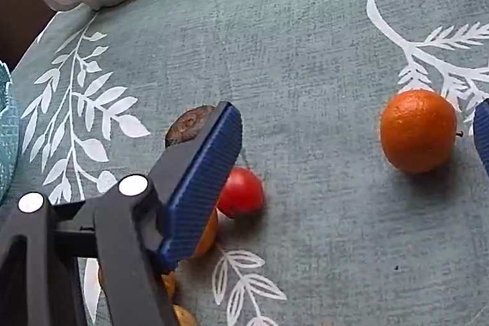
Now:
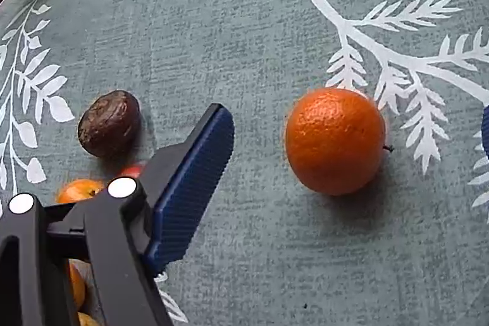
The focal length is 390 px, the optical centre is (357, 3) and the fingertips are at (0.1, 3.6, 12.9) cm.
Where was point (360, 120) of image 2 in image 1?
[441, 110]
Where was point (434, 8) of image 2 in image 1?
[480, 31]
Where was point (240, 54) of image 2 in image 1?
[318, 73]
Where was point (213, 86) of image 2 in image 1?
[296, 100]
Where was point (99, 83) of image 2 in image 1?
[174, 102]
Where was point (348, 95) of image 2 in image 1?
[428, 93]
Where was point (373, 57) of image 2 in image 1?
[436, 70]
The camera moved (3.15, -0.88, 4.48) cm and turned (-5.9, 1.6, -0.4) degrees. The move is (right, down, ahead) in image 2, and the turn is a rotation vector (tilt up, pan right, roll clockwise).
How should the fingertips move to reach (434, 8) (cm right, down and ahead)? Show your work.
Match in image 1: (480, 31)
Lens distortion: too large to triangulate
Depth by eye ≈ 19.0 cm
Right of the camera = (x − centre x) × depth ÷ focal length = (434 − 357) × 19.0 ÷ 390 = 3.8 cm
Down from the camera = (y − centre y) × depth ÷ focal length = (8 − 3) × 19.0 ÷ 390 = 0.2 cm
From the fingertips = (right, down, depth) − fingertips = (3.8, 0.2, 19.0) − (0.1, 3.6, 12.9) = (3.7, -3.4, 6.1) cm
Is that point where the fingertips would close? no
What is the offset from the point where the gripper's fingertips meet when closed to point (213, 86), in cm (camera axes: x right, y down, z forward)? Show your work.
Match in image 1: (296, 100)
Lens distortion: too large to triangulate
Depth by eye ≈ 19.2 cm
Right of the camera ≈ -7.6 cm
Down from the camera ≈ 4.4 cm
From the fingertips = (right, down, depth) − fingertips = (-7.6, 4.4, 19.2) − (0.1, 3.6, 12.9) = (-7.7, 0.8, 6.3) cm
Is that point where the fingertips would close? no
